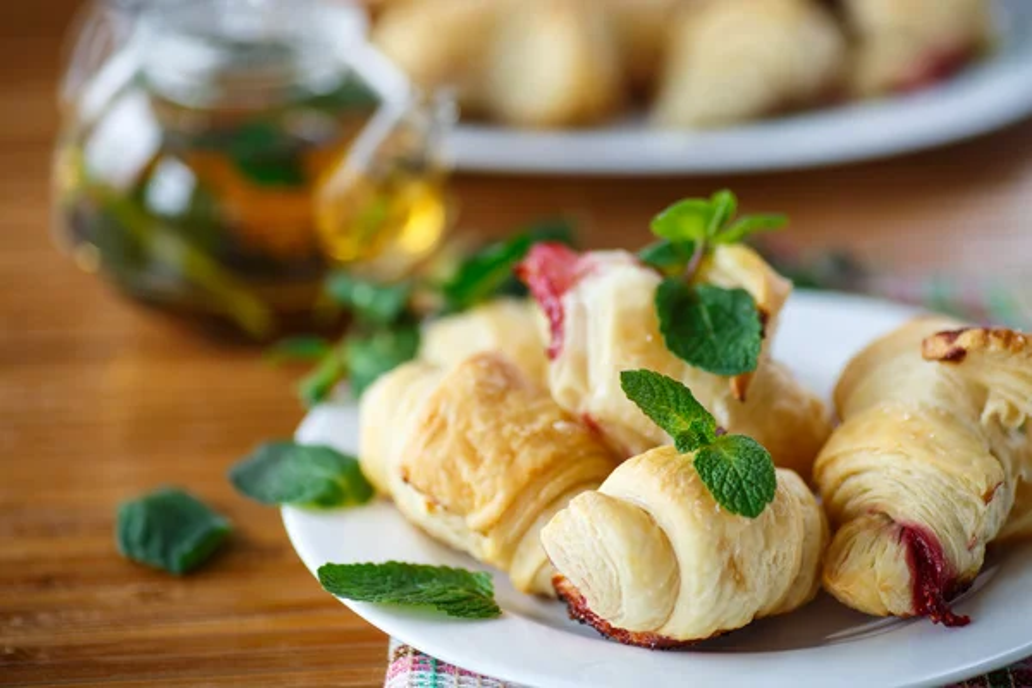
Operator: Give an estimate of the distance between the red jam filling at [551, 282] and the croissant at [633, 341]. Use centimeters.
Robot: 2.9 centimeters.
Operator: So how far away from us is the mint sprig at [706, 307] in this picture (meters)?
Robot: 0.530 meters.
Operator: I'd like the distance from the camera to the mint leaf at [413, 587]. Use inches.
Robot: 20.4 inches.
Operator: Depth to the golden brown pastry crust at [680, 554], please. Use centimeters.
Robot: 48.8 centimeters.
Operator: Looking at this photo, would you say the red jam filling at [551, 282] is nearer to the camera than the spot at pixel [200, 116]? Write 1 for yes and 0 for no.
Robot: 1
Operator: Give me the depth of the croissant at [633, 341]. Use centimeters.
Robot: 53.3 centimeters.
